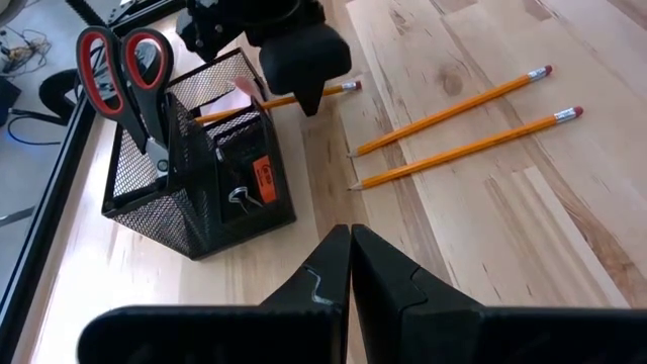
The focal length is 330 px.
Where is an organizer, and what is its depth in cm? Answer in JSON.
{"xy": [176, 207], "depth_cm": 24.1}
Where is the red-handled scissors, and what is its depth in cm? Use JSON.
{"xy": [140, 106], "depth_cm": 25.8}
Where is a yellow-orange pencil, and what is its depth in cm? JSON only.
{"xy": [569, 114], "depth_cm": 25.1}
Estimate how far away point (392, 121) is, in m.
0.310
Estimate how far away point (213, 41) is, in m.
0.285
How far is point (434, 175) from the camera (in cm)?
26.8
